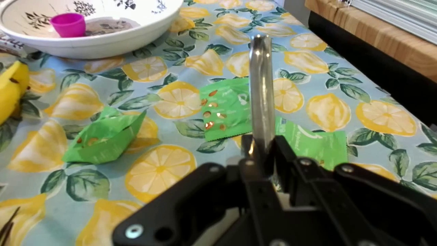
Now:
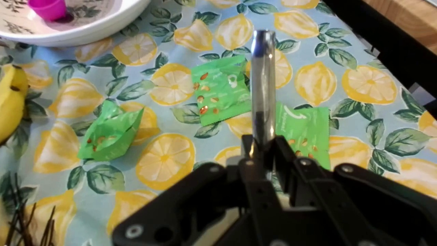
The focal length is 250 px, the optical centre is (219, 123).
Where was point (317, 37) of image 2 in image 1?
[327, 73]
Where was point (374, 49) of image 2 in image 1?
[385, 89]
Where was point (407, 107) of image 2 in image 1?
[430, 141]
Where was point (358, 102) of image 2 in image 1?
[376, 132]
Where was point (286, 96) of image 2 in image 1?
[299, 121]
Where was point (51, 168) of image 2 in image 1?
[29, 167]
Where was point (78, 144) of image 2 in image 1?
[66, 146]
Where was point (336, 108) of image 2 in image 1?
[352, 136]
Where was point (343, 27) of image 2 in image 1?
[352, 67]
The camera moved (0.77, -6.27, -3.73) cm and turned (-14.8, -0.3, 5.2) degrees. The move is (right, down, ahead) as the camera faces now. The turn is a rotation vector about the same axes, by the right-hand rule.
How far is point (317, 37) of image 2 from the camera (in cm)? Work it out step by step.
Match in image 1: (327, 73)
Lens distortion: small
Without the rotation = (327, 73) rotated by (14.8, 0.3, -5.2) degrees = (331, -11)
Disparity in y = -11 - 37 = -48 px
Pixels from centre = -11 - 123 = -134 px
Depth = (focal length · move down - pixels from centre · move ahead) / disparity = (250 · (-6.27) - (-134) · (-3.73)) / (-48) = (-1567.5 - 499.82) / (-48) = -2067.32 / (-48) = 43.1 cm
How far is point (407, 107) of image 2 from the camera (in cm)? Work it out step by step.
Match in image 1: (430, 141)
Lens distortion: small
Without the rotation = (430, 141) rotated by (14.8, 0.3, -5.2) degrees = (435, 56)
Disparity in y = 56 - 107 = -51 px
Pixels from centre = 56 - 123 = -67 px
Depth = (focal length · move down - pixels from centre · move ahead) / disparity = (250 · (-6.27) - (-67) · (-3.73)) / (-51) = (-1567.5 - 249.91) / (-51) = -1817.41 / (-51) = 35.6 cm
